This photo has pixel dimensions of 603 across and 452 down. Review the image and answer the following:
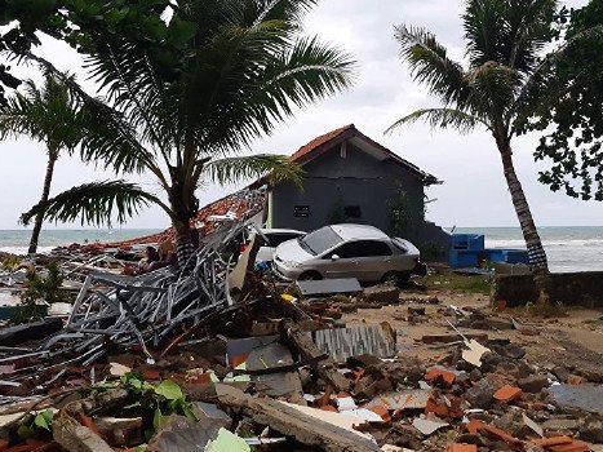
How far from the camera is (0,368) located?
6332 millimetres

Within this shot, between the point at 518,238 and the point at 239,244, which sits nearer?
the point at 239,244

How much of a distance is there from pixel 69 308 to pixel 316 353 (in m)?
4.92

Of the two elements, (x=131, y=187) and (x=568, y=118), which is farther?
(x=568, y=118)

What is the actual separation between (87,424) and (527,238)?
14.2 metres

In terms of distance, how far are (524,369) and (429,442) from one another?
2154 mm

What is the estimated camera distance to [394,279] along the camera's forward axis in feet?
53.0

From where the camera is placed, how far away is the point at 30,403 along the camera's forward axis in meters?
4.67

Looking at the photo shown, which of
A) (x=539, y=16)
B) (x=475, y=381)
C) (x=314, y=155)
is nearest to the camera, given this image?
(x=475, y=381)

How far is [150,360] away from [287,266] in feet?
28.2

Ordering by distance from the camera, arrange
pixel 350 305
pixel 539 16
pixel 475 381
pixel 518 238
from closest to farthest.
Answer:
pixel 475 381 < pixel 350 305 < pixel 539 16 < pixel 518 238

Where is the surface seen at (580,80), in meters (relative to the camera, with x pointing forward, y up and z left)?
(14.98, 3.30, -6.33)

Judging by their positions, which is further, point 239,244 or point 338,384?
point 239,244

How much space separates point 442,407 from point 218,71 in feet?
19.4

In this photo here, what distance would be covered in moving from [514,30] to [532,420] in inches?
516

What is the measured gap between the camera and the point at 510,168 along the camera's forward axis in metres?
16.4

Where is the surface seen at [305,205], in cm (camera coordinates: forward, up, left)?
(2149, 66, -12)

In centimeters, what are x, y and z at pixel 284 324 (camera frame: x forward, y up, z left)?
(671, -101, 17)

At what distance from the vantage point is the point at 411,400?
18.2ft

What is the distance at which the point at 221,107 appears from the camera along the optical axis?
989 centimetres

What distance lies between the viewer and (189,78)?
946 cm

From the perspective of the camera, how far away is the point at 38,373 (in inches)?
243

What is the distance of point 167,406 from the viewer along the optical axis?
14.0 ft
